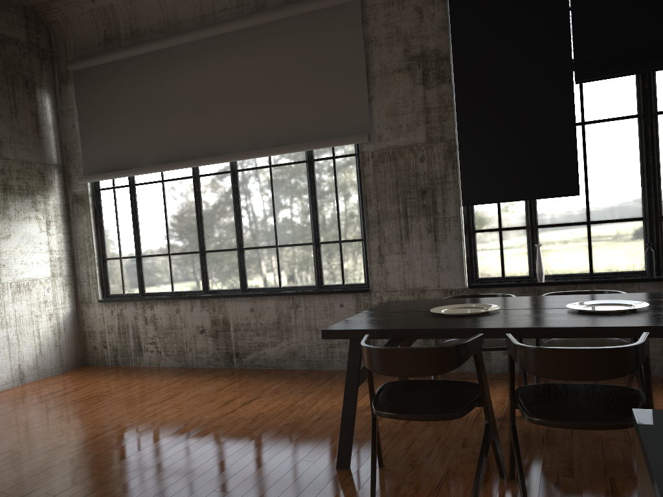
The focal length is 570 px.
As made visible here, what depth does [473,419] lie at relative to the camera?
4919 millimetres

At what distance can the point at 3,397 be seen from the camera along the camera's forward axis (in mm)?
7080

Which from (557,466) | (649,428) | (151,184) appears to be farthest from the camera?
(151,184)

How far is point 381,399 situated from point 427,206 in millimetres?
3354

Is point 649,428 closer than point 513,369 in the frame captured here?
Yes

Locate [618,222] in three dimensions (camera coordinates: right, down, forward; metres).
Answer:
(2.95, -0.46, 5.91)

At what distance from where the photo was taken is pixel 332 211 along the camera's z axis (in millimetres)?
7130

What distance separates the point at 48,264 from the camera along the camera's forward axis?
27.1 feet

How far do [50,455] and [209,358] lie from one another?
315cm

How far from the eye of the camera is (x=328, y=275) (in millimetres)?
7214

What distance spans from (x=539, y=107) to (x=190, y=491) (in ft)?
16.4

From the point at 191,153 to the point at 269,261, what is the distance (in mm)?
1793

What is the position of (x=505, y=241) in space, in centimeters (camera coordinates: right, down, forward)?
(193, -28, 636)

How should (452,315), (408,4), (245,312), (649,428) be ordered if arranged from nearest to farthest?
(649,428) < (452,315) < (408,4) < (245,312)

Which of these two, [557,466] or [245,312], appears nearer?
[557,466]

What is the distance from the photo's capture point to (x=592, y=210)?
19.7 feet

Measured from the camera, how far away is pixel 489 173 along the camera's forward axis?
20.7 feet

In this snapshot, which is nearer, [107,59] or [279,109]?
[279,109]

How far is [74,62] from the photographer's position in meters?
8.20

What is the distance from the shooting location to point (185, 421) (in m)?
5.51

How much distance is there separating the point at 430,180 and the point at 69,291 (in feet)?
18.4

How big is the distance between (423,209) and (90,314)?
17.4 feet

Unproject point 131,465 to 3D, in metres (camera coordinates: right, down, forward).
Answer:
(-1.55, 1.55, 4.47)
